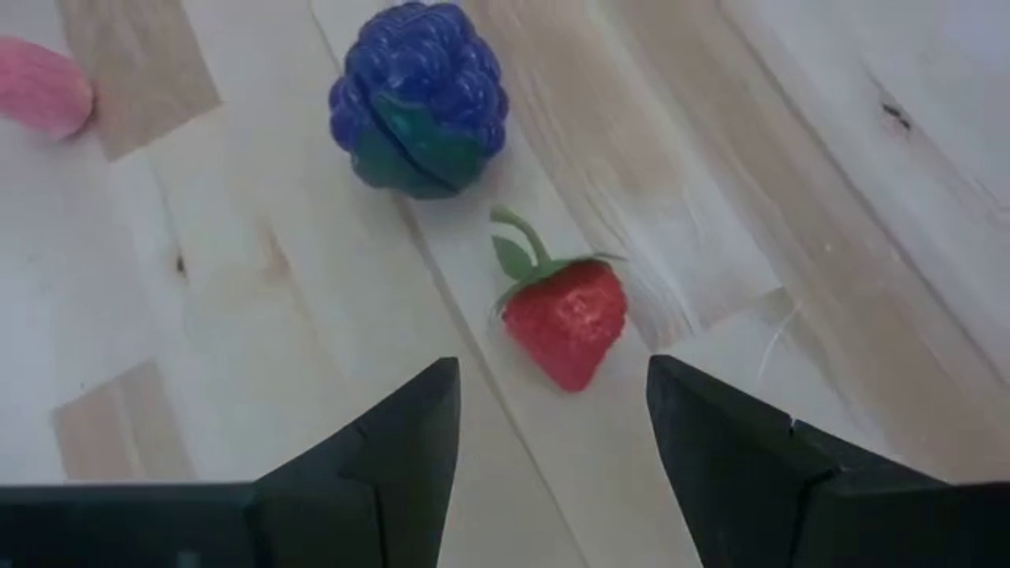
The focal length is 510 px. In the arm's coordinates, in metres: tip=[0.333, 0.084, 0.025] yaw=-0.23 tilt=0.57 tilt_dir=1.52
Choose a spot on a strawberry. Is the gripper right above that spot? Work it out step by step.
Strawberry: pixel (562, 306)
Spot straight below the gripper: (558, 377)
Gap right in the picture ≈ 0.002 m
Gap up in the picture ≈ 0.016 m
Picture right, in the arm's axes = (cos(yaw), sin(yaw)) = (cos(-0.23), sin(-0.23)) = (0.974, -0.228)
Picture up, in the arm's axes = (-sin(yaw), cos(yaw)) = (0.228, 0.974)
Move = gap right · picture right + gap up · picture up = 0.002 · (0.974, -0.228) + 0.016 · (0.228, 0.974) = (0.006, 0.015) m
Target = tip + move = (0.333, 0.084) + (0.006, 0.015) = (0.339, 0.099) m
Distance to move = √(0.006² + 0.015²) = 0.016 m
Lined up (within 0.02 m)? 0.016 < 0.02, so yes
